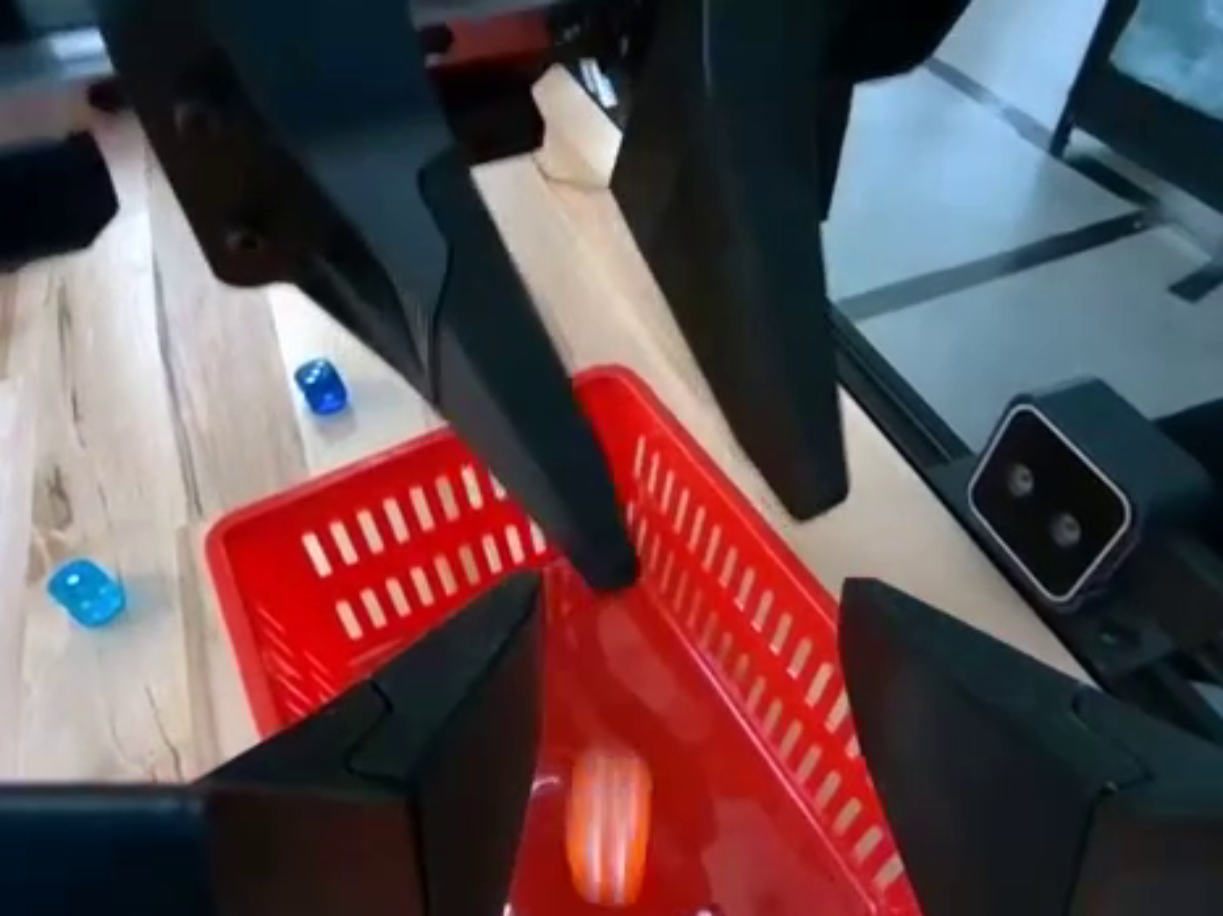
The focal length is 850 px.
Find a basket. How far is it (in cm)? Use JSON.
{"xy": [694, 673], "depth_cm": 22.9}
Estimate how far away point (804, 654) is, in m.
0.188
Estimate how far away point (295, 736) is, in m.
0.068
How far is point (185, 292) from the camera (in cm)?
35.4
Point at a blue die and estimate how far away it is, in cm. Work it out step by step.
Position in the image: (85, 591)
Edges: (62, 568), (112, 618)
Apparent span = √((112 - 62)² + (618 - 568)²) = 71 px
True span ≈ 2.0 cm
Distance = focal length · true span / apparent span = 850 · 2.0 / 71 = 23.9 cm
